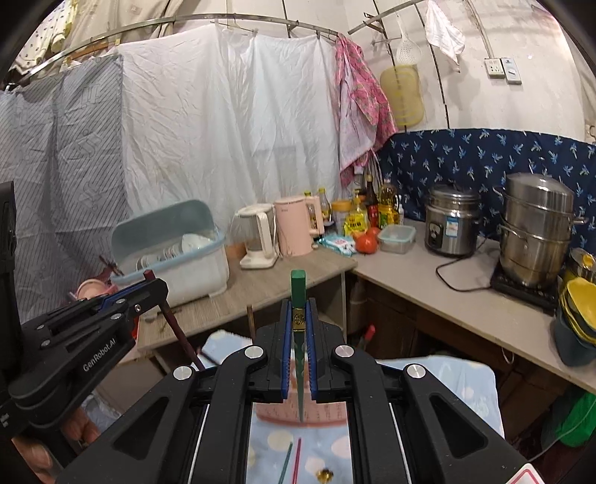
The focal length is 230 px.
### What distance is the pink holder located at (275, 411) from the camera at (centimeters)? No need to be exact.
Depth: 34 cm.

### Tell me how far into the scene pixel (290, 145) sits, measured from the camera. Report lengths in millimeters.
Approximately 1018 mm.

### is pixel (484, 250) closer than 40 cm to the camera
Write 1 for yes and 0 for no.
0

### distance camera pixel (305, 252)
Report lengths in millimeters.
About 963 mm from the camera.

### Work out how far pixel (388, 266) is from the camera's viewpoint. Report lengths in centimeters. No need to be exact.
About 82 cm.

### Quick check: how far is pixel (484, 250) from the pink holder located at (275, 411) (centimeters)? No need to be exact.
Roughly 102 cm in a straight line.

